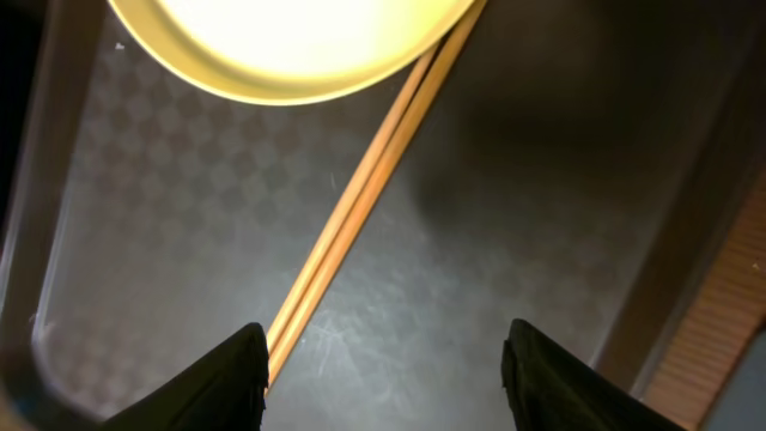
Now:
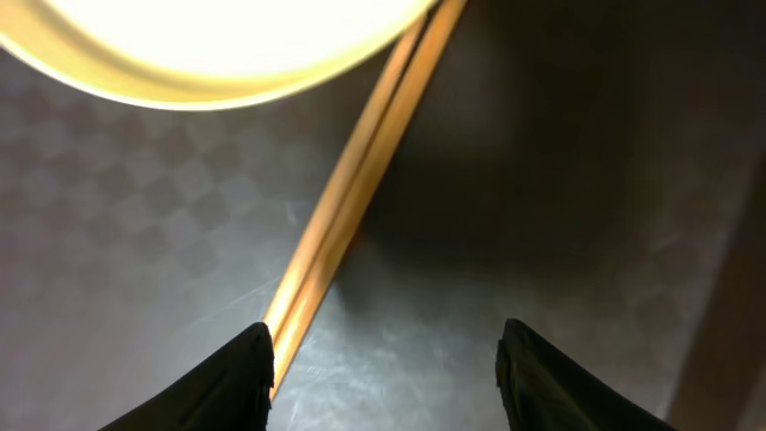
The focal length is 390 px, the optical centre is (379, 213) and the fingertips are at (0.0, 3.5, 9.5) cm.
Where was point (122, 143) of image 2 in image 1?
[217, 126]
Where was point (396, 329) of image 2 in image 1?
[404, 270]
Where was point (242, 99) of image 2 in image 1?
[304, 99]
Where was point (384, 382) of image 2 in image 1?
[392, 309]
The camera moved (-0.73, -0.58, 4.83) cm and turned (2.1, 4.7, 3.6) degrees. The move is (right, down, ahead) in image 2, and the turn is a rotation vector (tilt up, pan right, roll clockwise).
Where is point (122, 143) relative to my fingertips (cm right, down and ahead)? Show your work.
Same point in image 1: (217, 126)
Lens distortion: small
Without the rotation = (217, 126) rotated by (-2.1, -4.7, -3.6) degrees = (174, 149)
Parallax in x = 174 − 122 = 52 px
Pixels from centre = 174 − 379 = -205 px
Depth = (focal length × move right − pixels from centre × move ahead) / parallax = (390 × (-0.73) − (-205) × 4.83) / 52 = (-284.7 − (-990.15)) / 52 = 705.45 / 52 = 13.6 cm
Right of the camera ≈ -9.1 cm
Down from the camera ≈ -2.5 cm
Offset = (right, down, depth) − fingertips = (-9.1, -2.5, 13.6) − (0.0, 3.5, 9.5) = (-9.1, -6.0, 4.1) cm
Between the fingers? no
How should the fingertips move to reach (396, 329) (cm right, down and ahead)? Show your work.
Same point in image 1: (404, 270)
Lens distortion: small
Without the rotation = (404, 270) rotated by (-2.1, -4.7, -3.6) degrees = (376, 284)
Parallax in y = 284 − 329 = -45 px
Pixels from centre = 284 − 213 = 71 px
Depth = (focal length × move down − pixels from centre × move ahead) / parallax = (390 × (-0.58) − 71 × 4.83) / (-45) = (-226.2 − 342.93) / (-45) = -569.13 / (-45) = 12.6 cm
Right of the camera = (x − centre x) × depth / focal length = (396 − 379) × 12.6 / 390 = 0.5 cm
Down from the camera = (y − centre y) × depth / focal length = (329 − 213) × 12.6 / 390 = 3.7 cm
Offset = (right, down, depth) − fingertips = (0.5, 3.7, 12.6) − (0.0, 3.5, 9.5) = (0.5, 0.2, 3.1) cm
Between the fingers? no
